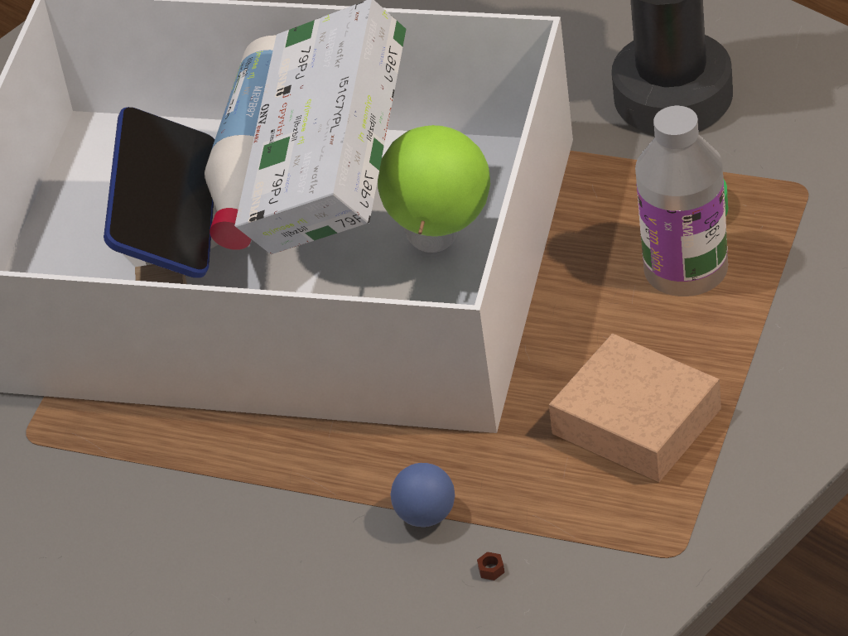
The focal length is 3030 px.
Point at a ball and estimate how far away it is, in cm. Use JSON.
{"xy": [422, 494], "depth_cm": 199.5}
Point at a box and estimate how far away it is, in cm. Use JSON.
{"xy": [321, 127], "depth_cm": 209.0}
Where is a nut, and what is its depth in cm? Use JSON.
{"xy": [489, 561], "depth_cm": 199.4}
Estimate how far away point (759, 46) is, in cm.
233.2
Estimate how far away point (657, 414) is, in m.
2.031
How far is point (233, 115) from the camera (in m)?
2.174
